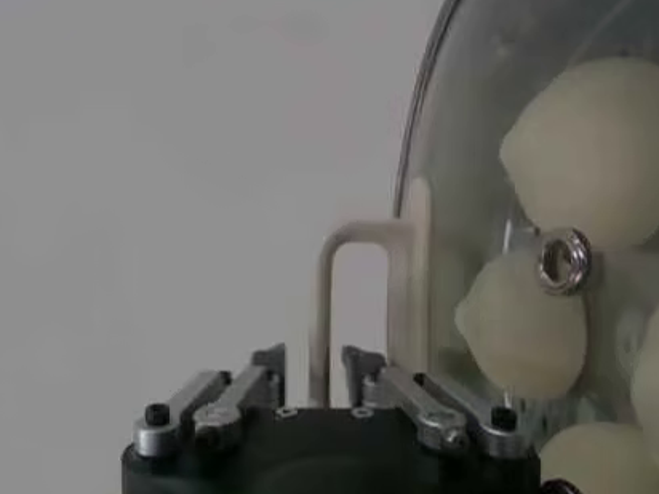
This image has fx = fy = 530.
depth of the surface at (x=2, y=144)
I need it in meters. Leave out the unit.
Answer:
0.504
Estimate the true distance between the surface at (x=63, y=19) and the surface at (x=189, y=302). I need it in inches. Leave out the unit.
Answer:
12.7
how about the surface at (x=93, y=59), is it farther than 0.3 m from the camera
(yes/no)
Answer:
yes
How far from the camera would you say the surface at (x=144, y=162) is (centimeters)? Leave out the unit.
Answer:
52.2
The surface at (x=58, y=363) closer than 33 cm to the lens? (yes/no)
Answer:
no
